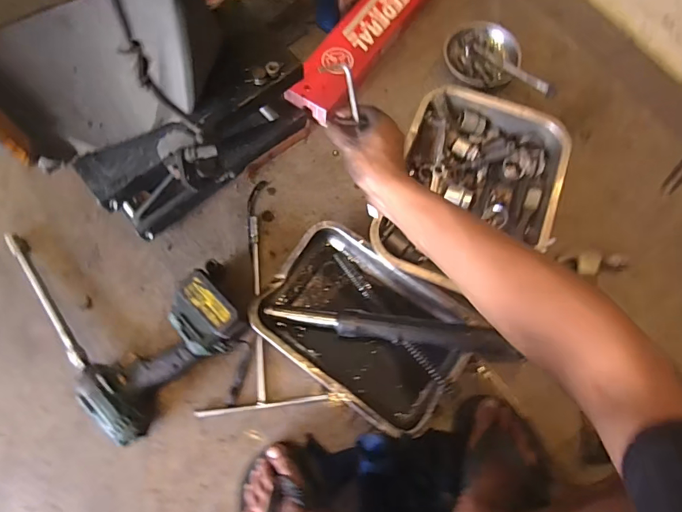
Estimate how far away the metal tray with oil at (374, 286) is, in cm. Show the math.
Opposite edges: (282, 267), (454, 382)
True span ≈ 31.9 cm
Apparent span = √((454 − 282)² + (382 − 267)²) = 207 px
Focal length ≈ 430 px
Distance from the camera = focal length × true span ÷ apparent span = 430 × 31.9 ÷ 207 = 66.3 cm
